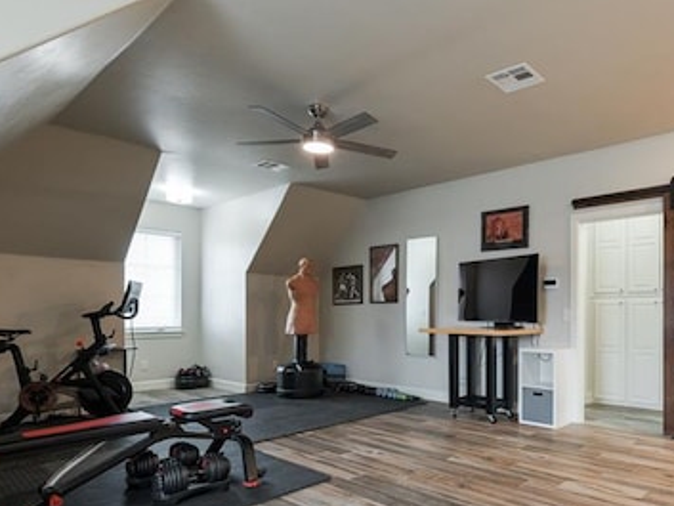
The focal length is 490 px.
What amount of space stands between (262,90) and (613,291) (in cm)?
456

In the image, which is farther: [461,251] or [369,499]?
[461,251]

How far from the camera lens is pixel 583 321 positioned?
15.3 ft

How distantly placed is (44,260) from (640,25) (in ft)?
19.9

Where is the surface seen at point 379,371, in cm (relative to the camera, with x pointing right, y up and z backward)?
(64, -170, -685)

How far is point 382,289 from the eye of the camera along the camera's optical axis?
690cm

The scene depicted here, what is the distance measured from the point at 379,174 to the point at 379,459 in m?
3.41

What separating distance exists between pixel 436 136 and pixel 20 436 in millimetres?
3762

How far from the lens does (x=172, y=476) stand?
122 inches

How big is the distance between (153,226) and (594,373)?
6678mm

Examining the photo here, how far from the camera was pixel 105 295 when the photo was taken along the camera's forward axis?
6.32 meters

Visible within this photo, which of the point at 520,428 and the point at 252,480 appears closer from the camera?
the point at 252,480

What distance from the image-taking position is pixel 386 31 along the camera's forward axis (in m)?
3.05

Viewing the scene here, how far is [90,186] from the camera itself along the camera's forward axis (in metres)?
5.49

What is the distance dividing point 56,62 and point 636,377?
5951mm

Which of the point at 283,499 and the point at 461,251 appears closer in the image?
the point at 283,499

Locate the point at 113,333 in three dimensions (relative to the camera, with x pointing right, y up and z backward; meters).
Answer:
(-2.51, -0.99, -6.23)

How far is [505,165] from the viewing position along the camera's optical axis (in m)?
5.38

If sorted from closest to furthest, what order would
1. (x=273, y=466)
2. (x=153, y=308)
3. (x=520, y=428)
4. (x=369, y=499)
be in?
(x=369, y=499) < (x=273, y=466) < (x=520, y=428) < (x=153, y=308)

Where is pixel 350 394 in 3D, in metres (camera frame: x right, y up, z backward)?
(0.23, -2.01, -6.81)

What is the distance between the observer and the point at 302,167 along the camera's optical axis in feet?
19.2

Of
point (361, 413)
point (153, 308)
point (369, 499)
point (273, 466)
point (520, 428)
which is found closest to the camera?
point (369, 499)

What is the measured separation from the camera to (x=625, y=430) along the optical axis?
4132mm
